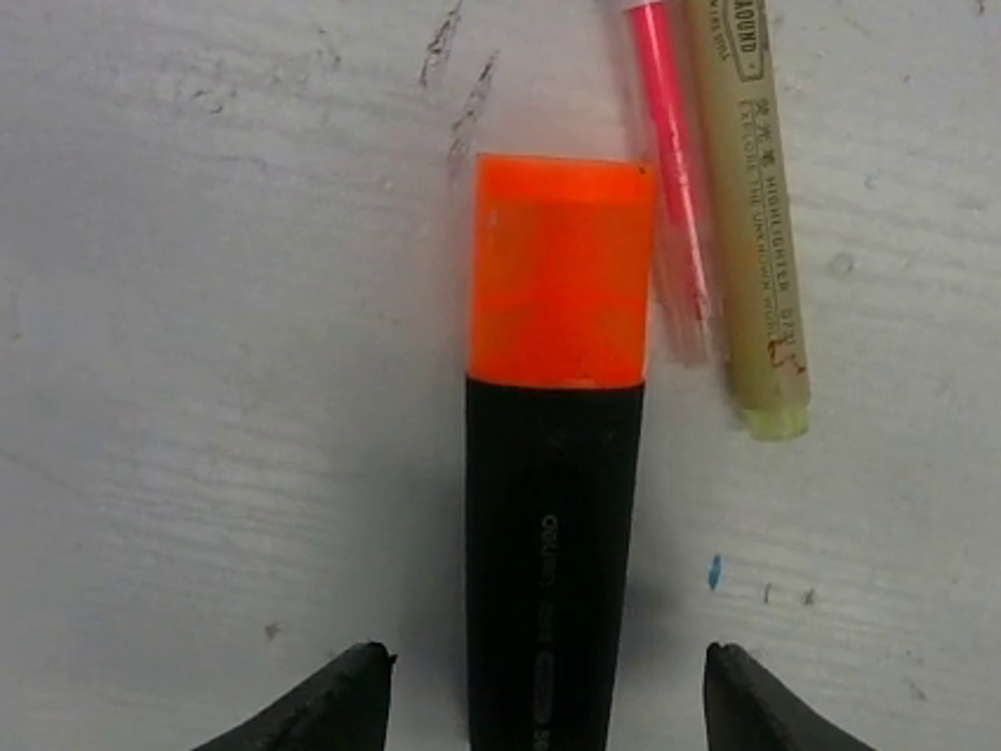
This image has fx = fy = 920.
How wide is the orange cap, so I know how far to open the claw in centimeters? Spell it out.
Answer: three centimetres
Distance, the orange cap seen at (566,264) to the yellowish pen seen at (747,194) in centimeters? Spell it out.
Answer: three centimetres
Distance of the pink pen seen at (663,158) from the lens in centimeters? Spell it out.
Answer: fourteen centimetres
For this image, determine the depth of the table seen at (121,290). In centimeters, please. Spell it out.
Answer: fourteen centimetres
